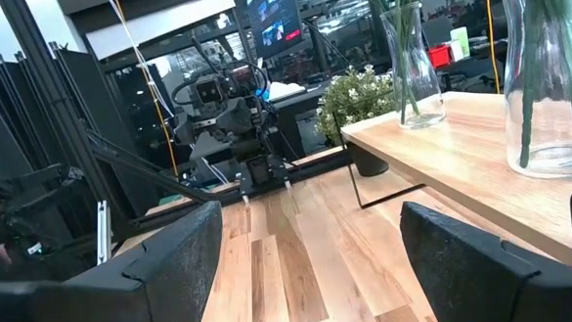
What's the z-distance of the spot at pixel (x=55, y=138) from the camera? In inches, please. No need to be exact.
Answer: 94 inches
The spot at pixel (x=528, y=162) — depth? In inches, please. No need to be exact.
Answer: 8 inches
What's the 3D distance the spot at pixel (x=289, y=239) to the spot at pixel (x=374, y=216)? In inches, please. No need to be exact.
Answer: 6 inches
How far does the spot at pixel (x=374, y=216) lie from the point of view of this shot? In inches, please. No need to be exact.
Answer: 20 inches
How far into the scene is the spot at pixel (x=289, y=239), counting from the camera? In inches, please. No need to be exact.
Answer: 21 inches
